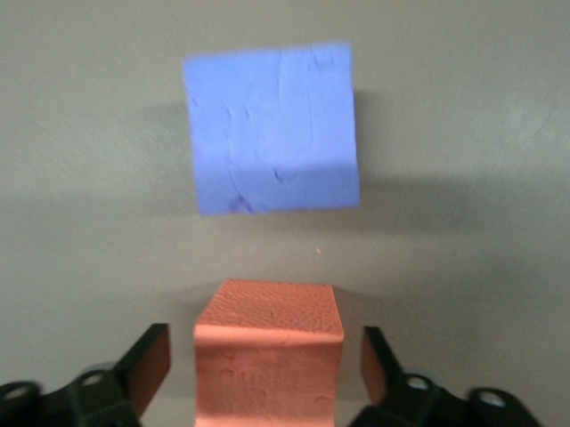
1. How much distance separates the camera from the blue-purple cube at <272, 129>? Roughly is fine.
approx. 13 centimetres
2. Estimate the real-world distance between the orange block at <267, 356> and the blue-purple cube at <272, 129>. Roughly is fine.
approx. 9 centimetres
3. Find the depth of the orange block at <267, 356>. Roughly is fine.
approx. 14 centimetres
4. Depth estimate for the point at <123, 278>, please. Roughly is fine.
approx. 20 centimetres
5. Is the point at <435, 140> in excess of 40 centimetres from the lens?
no
